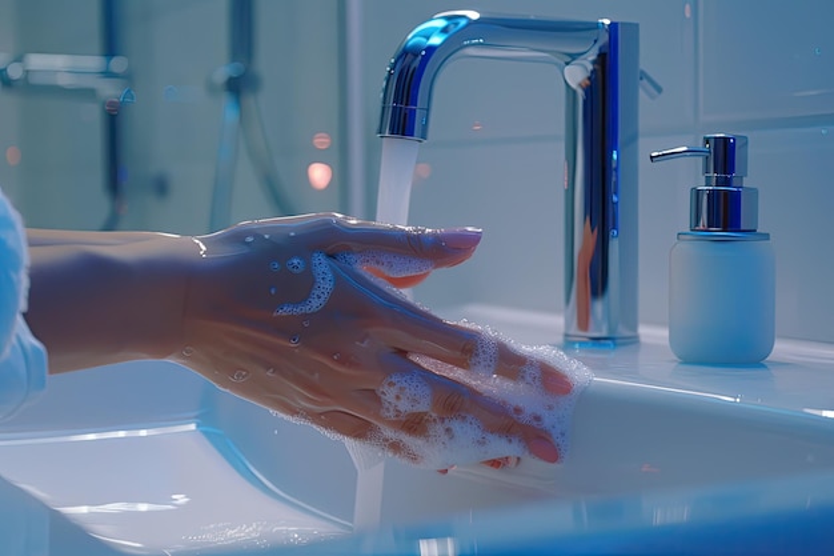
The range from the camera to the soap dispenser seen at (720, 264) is 989 mm.
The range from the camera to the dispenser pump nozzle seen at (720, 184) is 1005 mm.
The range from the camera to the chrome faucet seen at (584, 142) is 1115 mm.
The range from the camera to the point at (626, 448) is 942 mm.
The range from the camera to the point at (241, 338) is 920 mm.
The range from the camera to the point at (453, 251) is 913 mm.
